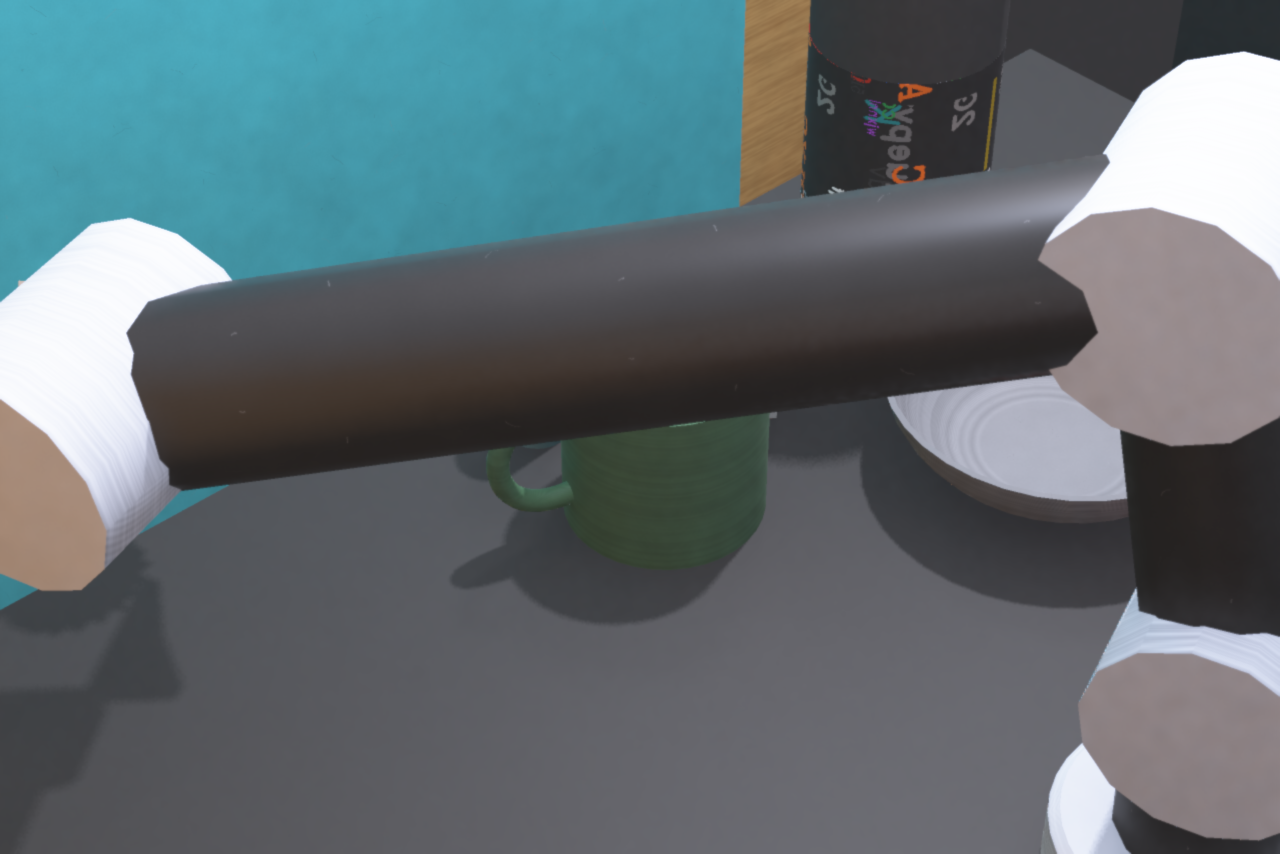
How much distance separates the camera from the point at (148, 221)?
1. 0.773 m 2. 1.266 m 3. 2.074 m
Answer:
2. 1.266 m
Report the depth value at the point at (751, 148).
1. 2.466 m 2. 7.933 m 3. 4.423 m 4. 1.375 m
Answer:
1. 2.466 m
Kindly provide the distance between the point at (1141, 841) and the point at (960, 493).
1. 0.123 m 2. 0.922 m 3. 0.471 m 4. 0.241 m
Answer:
4. 0.241 m
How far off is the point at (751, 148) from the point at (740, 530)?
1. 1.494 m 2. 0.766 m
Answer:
1. 1.494 m
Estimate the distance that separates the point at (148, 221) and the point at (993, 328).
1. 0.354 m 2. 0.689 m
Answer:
2. 0.689 m
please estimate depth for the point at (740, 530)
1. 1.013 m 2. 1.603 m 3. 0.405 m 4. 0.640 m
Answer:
1. 1.013 m
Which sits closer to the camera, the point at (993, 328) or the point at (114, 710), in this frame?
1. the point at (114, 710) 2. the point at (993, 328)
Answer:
2. the point at (993, 328)
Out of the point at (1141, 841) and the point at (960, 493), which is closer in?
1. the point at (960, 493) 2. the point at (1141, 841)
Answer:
2. the point at (1141, 841)
